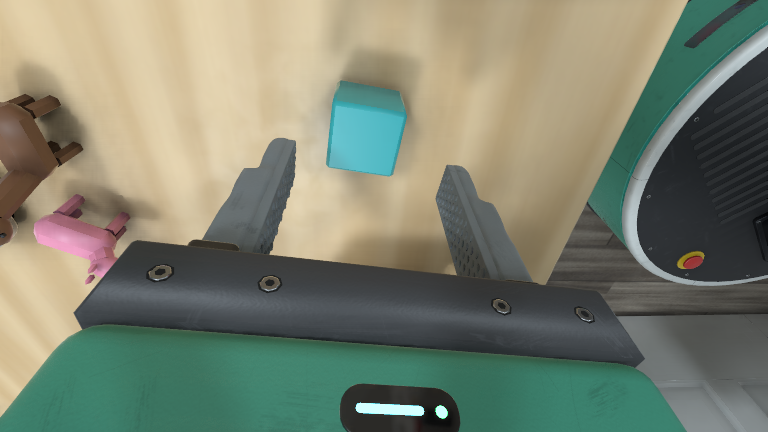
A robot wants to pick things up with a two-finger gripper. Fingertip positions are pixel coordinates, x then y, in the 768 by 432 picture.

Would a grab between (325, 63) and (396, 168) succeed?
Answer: Yes

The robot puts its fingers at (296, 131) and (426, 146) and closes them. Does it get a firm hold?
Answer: Yes

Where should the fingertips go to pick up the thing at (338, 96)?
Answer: [[314, 112], [414, 129]]

